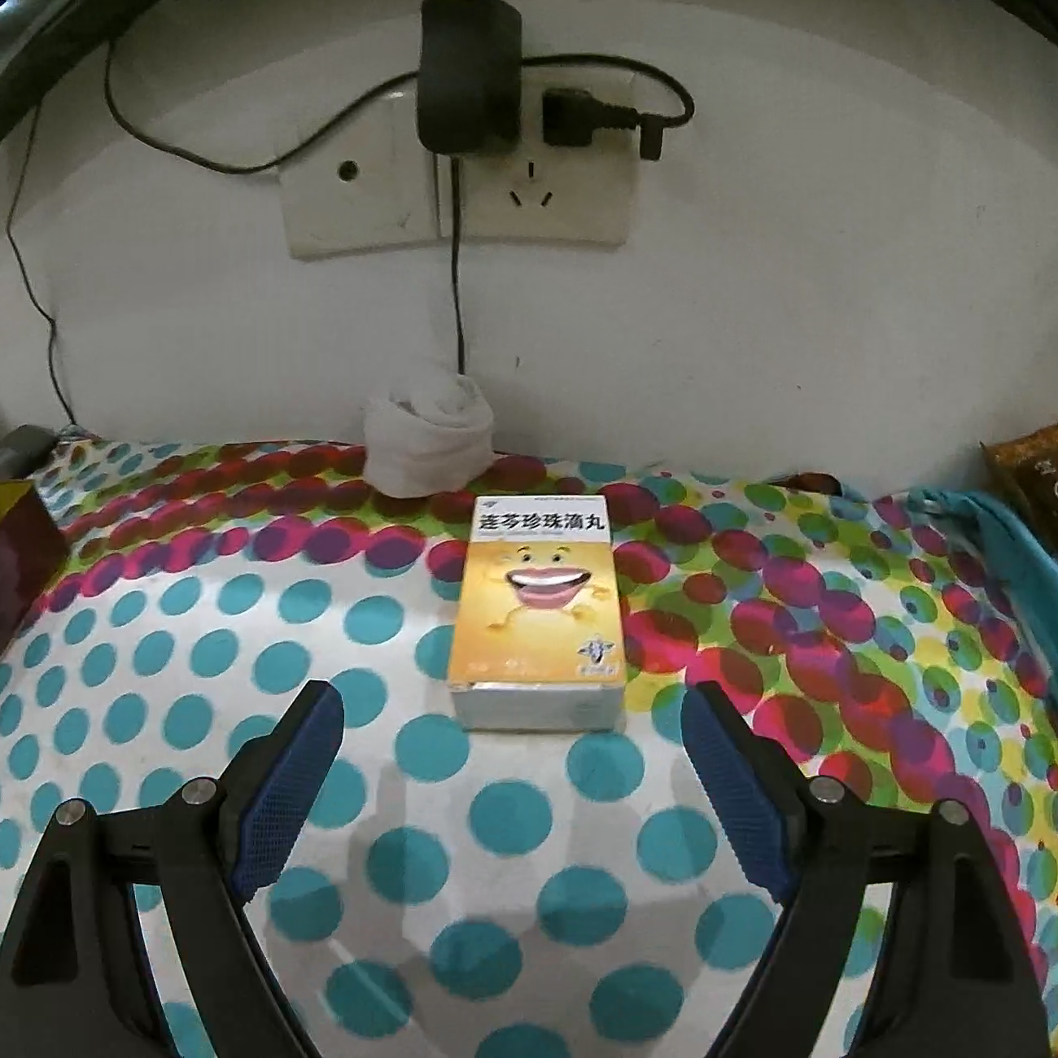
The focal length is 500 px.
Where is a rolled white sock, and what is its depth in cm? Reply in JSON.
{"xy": [427, 443], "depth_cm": 21.8}
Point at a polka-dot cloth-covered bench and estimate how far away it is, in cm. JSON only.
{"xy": [187, 651], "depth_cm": 17.7}
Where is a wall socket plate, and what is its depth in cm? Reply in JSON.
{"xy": [491, 203], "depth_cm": 18.2}
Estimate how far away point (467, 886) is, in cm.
11.7
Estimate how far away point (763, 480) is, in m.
0.26
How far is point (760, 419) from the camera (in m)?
0.23
